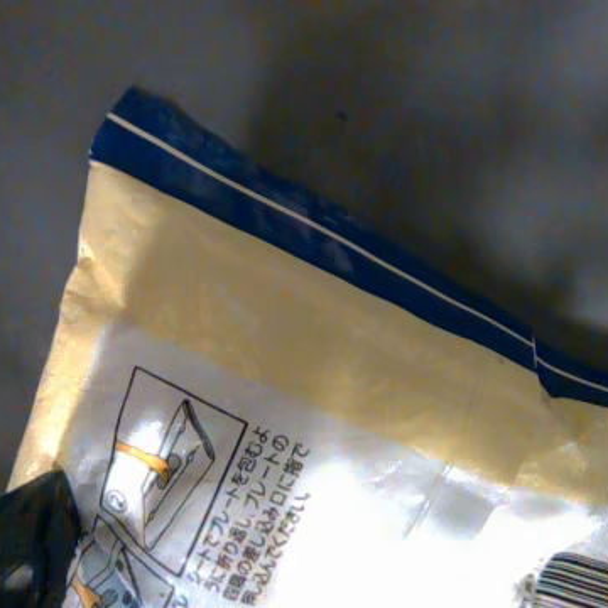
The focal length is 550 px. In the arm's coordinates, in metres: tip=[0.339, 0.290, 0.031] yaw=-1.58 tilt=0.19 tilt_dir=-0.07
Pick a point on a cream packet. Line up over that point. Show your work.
Cream packet: at (348, 421)
Going straight down, the gripper lands at: (345, 499)
Error right in the picture ≈ 0.000 m
Error up in the picture ≈ 0.016 m
Picture right, in the arm's axes = (cos(yaw), sin(yaw)) = (cos(-1.58), sin(-1.58)) = (-0.009, -1.000)
Picture up, in the arm's axes = (-sin(yaw), cos(yaw)) = (1.000, -0.009)
Move = error right × picture right + error up × picture up = 0.000 × (-0.009, -1.000) + 0.016 × (1.000, -0.009) = (0.016, 0.000) m
New position = tip + move = (0.339, 0.290) + (0.016, 0.000) = (0.355, 0.290) m
Distance to move = √(0.016² + 0.000²) = 0.016 m
Lined up before moving (within 0.02 m)? 0.016 < 0.02, so yes
